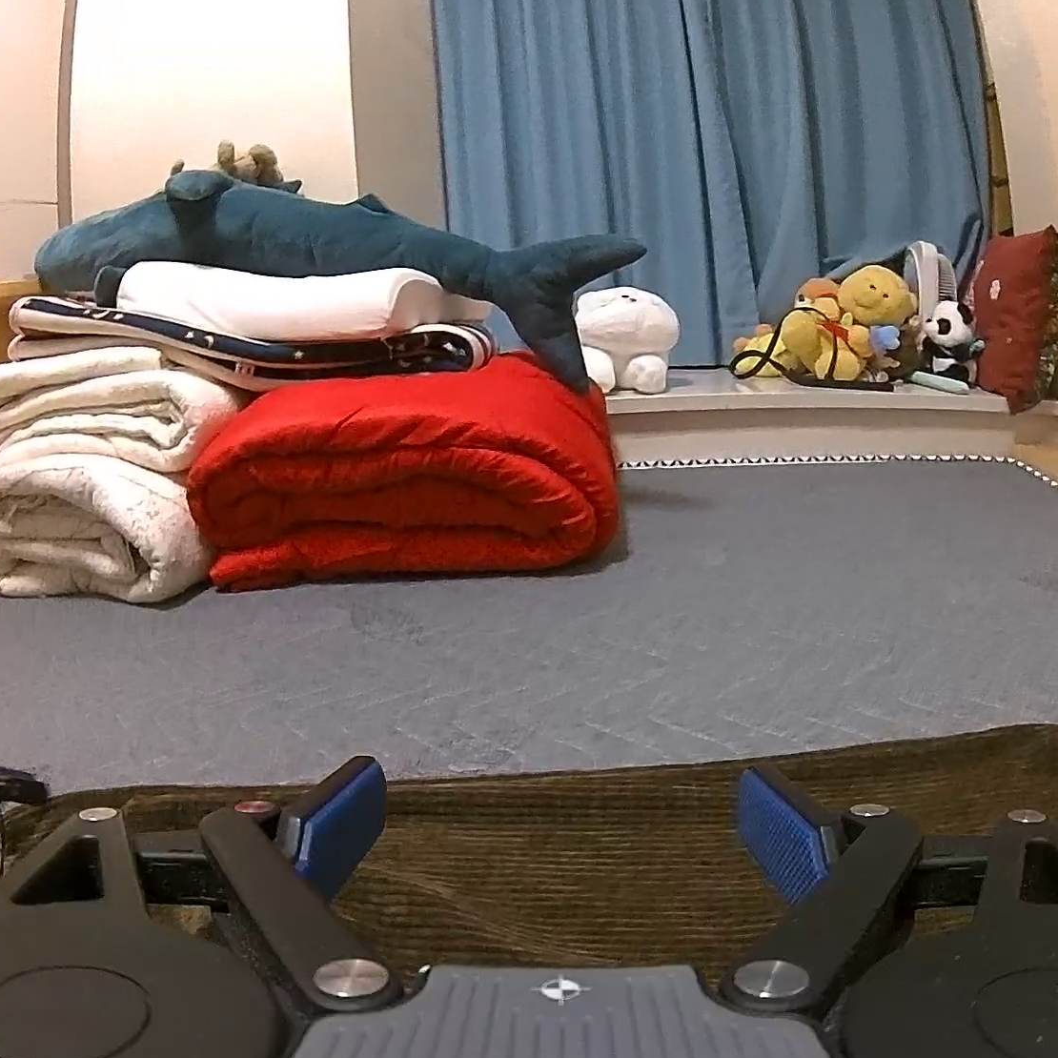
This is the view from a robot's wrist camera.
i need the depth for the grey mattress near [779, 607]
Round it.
It's 73 centimeters away.
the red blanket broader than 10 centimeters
yes
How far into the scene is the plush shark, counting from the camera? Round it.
Approximately 95 centimeters.
